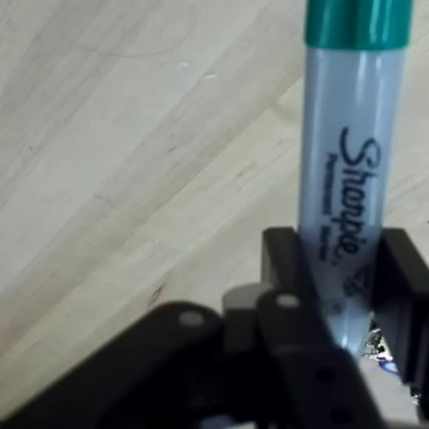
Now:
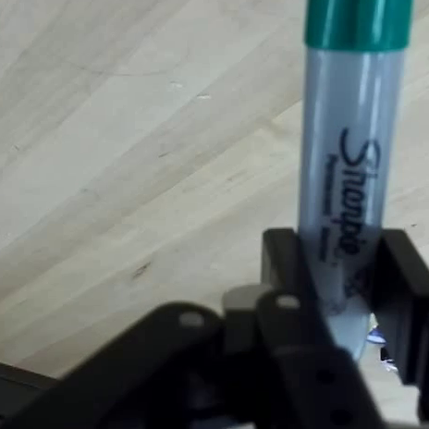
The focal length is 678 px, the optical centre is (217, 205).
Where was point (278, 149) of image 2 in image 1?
[285, 135]
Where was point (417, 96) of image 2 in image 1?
[418, 62]
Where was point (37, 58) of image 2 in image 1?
[49, 41]
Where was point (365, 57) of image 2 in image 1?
moved
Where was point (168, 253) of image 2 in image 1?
[183, 270]
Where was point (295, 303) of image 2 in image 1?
on the gripper
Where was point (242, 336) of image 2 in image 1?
on the gripper
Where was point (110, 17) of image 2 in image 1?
out of view
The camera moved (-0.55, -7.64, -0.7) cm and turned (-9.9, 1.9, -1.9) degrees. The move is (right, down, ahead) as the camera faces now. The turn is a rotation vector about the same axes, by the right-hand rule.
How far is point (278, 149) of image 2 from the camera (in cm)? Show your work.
In image 1: (285, 135)
Lens distortion: small
Corrected for the turn = (285, 135) rotated by (9.9, -1.9, 1.9) degrees = (269, 16)
Parallax in y = 16 - 149 = -133 px
Pixels from centre = 16 - 205 = -189 px
Depth = (focal length · move down - pixels from centre · move ahead) / parallax = (678 · (-7.64) - (-189) · (-0.7)) / (-133) = (-5179.92 - 132.3) / (-133) = -5312.22 / (-133) = 39.9 cm
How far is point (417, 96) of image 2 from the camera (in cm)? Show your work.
In image 1: (418, 62)
Lens distortion: small
Corrected for the turn = (418, 62) rotated by (9.9, -1.9, 1.9) degrees = (410, -57)
Parallax in y = -57 - 96 = -153 px
Pixels from centre = -57 - 205 = -262 px
Depth = (focal length · move down - pixels from centre · move ahead) / parallax = (678 · (-7.64) - (-262) · (-0.7)) / (-153) = (-5179.92 - 183.4) / (-153) = -5363.32 / (-153) = 35.1 cm
